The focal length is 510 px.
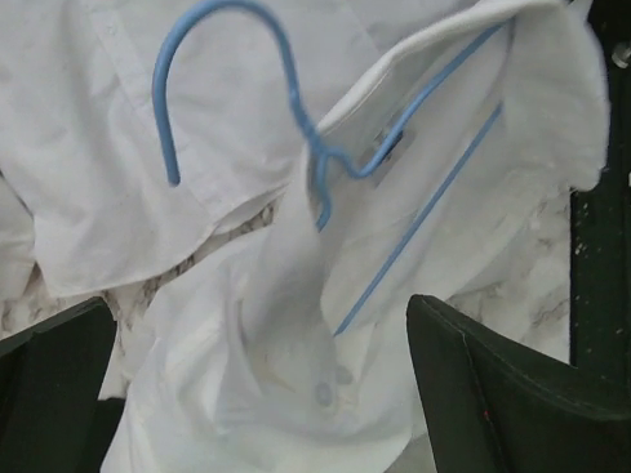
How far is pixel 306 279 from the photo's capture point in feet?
0.67

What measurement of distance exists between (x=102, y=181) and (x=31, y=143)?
7.0 centimetres

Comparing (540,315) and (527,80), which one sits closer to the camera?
(527,80)

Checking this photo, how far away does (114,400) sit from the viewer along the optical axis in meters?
0.36

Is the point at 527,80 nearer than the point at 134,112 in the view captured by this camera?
Yes

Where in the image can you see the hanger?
(318, 155)

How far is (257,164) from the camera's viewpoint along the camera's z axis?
1.657ft

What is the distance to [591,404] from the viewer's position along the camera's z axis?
72 millimetres

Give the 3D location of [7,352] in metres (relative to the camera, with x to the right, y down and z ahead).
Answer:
(-0.060, 0.023, 0.094)

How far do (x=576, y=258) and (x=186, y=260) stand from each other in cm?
38.3

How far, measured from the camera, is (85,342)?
0.12 m

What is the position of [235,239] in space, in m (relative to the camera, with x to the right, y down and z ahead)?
(-0.079, 0.003, 0.492)

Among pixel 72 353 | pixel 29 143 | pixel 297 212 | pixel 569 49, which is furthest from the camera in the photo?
pixel 29 143

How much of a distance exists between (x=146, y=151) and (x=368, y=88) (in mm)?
353

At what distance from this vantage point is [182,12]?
1.557 feet

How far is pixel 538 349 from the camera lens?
0.47m

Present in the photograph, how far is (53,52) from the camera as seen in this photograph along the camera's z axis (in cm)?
44.9

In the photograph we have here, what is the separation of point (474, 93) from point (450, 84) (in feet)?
0.06
